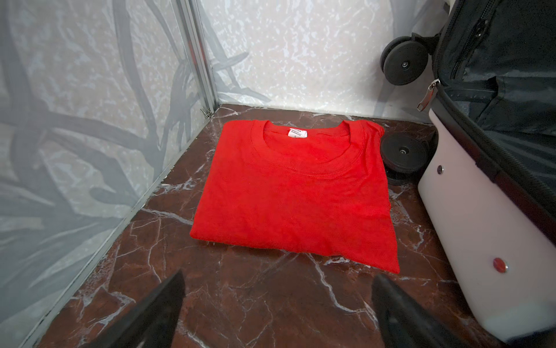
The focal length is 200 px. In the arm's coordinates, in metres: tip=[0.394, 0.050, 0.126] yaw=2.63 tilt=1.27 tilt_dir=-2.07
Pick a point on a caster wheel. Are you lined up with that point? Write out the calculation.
Caster wheel: pixel (406, 59)
Going straight down, the gripper lands at: (278, 334)
Error right in the image ≈ 0.198 m
Error up in the image ≈ 0.287 m
Image right, in the arm's axes = (cos(yaw), sin(yaw)) = (cos(2.63), sin(2.63)) = (-0.872, 0.490)
Image up, in the arm's axes = (-sin(yaw), cos(yaw)) = (-0.490, -0.872)
Move = error right * image right + error up * image up = 0.198 * (-0.872, 0.490) + 0.287 * (-0.490, -0.872) = (-0.313, -0.153) m
Goal = tip + move = (0.394, 0.050) + (-0.313, -0.153) = (0.081, -0.103) m
Length of the move = sqrt((-0.313)^2 + (-0.153)^2) = 0.348 m
Lined up (within 0.02 m)? 0.348 >= 0.02, so no
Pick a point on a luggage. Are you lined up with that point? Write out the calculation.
Luggage: pixel (487, 184)
Going straight down, the gripper lands at: (278, 334)
Error right in the image ≈ 0.168 m
Error up in the image ≈ 0.072 m
Image right, in the arm's axes = (cos(yaw), sin(yaw)) = (cos(2.63), sin(2.63)) = (-0.872, 0.490)
Image up, in the arm's axes = (-sin(yaw), cos(yaw)) = (-0.490, -0.872)
Move = error right * image right + error up * image up = 0.168 * (-0.872, 0.490) + 0.072 * (-0.490, -0.872) = (-0.182, 0.020) m
Goal = tip + move = (0.394, 0.050) + (-0.182, 0.020) = (0.212, 0.070) m
Length of the move = sqrt((-0.182)^2 + 0.020^2) = 0.183 m
Lined up (within 0.02 m)? 0.183 >= 0.02, so no
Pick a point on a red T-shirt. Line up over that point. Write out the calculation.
Red T-shirt: pixel (296, 195)
Going straight down, the gripper lands at: (278, 334)
Error right in the image ≈ 0.026 m
Error up in the image ≈ 0.129 m
Image right, in the arm's axes = (cos(yaw), sin(yaw)) = (cos(2.63), sin(2.63)) = (-0.872, 0.490)
Image up, in the arm's axes = (-sin(yaw), cos(yaw)) = (-0.490, -0.872)
Move = error right * image right + error up * image up = 0.026 * (-0.872, 0.490) + 0.129 * (-0.490, -0.872) = (-0.086, -0.100) m
Goal = tip + move = (0.394, 0.050) + (-0.086, -0.100) = (0.308, -0.050) m
Length of the move = sqrt((-0.086)^2 + (-0.100)^2) = 0.132 m
Lined up already (within 0.02 m)? 0.132 >= 0.02, so no
